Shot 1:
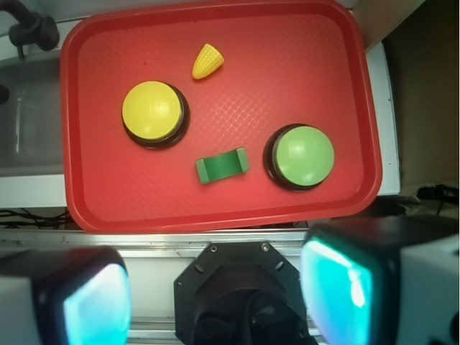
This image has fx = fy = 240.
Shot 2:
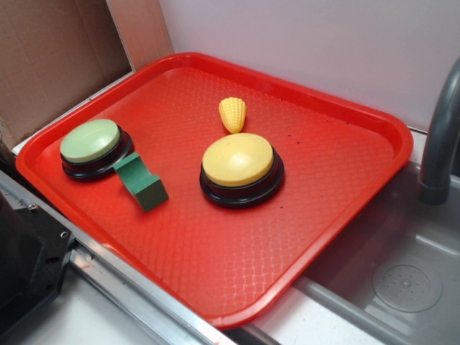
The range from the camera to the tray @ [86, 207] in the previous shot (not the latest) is 29cm.
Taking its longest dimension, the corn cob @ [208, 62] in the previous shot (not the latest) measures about 4cm.
